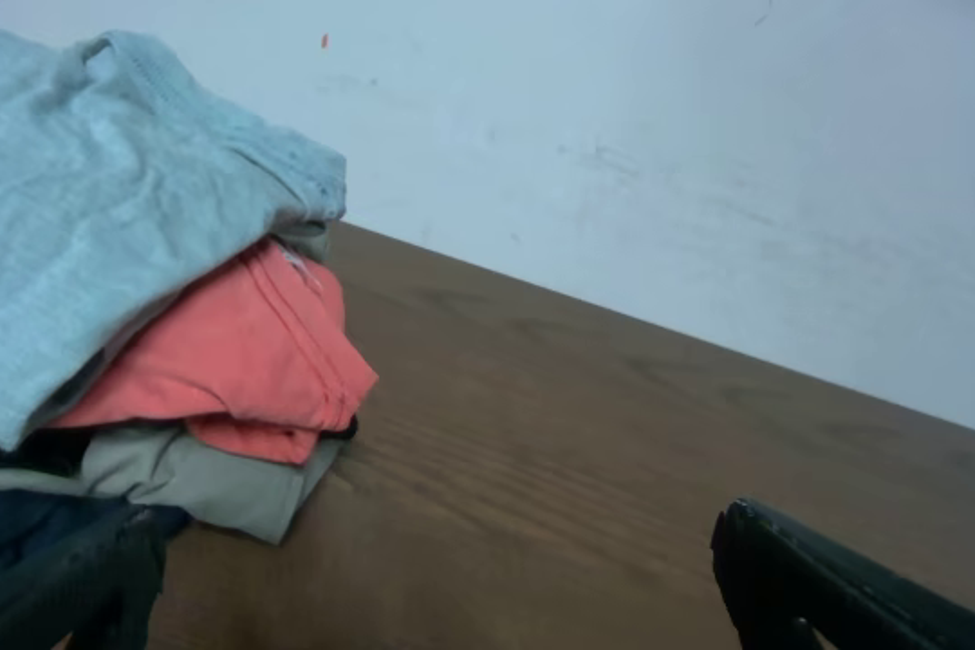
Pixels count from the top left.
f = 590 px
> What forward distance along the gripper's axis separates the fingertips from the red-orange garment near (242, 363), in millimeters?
137
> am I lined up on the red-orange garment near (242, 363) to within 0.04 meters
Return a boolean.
False
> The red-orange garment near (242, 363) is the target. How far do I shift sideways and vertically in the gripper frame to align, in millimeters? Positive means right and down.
[-80, 47]
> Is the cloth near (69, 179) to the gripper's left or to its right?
left
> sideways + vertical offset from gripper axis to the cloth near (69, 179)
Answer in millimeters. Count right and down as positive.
[-142, -25]
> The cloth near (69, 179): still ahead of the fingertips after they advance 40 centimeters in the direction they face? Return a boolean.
False
